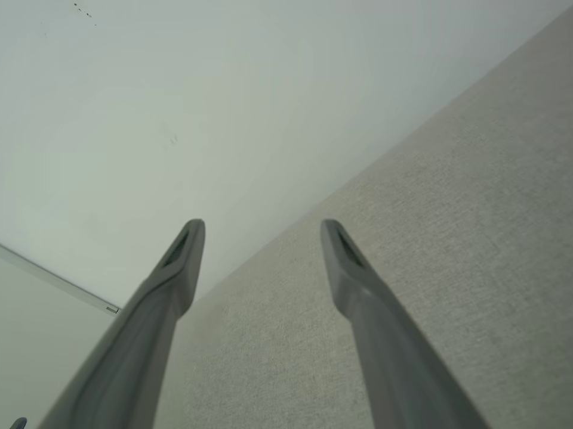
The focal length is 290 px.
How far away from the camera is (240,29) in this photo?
18.86 inches

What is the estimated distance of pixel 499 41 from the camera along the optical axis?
0.476 metres

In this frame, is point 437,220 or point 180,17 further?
point 180,17

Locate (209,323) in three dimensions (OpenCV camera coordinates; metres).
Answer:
(-0.131, 0.185, 0.481)

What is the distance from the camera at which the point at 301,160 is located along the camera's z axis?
60.3cm

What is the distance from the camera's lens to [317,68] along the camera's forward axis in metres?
0.508

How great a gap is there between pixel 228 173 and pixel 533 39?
0.516m

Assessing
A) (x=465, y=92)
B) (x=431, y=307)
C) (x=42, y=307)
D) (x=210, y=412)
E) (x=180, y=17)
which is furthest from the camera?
(x=42, y=307)

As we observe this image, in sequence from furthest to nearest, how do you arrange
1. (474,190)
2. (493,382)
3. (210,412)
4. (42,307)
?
(42,307) → (210,412) → (474,190) → (493,382)

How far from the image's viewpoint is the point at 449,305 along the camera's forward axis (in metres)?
0.211

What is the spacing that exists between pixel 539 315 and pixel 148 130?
2.116 ft

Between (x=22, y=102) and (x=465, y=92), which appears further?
(x=22, y=102)

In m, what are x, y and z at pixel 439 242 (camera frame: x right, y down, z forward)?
(0.124, 0.023, 0.248)

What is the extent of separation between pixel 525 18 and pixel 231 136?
517 mm

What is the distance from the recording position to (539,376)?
0.156 m

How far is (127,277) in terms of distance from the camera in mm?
841

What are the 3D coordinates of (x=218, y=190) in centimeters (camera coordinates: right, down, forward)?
(-15.7, -5.5, 65.6)

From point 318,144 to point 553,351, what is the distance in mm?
481

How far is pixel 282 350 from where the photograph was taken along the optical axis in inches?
11.99

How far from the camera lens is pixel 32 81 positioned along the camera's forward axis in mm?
536

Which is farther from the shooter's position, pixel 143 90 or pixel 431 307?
pixel 143 90

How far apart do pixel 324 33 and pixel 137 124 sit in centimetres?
40.5

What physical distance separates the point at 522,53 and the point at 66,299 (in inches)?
45.81
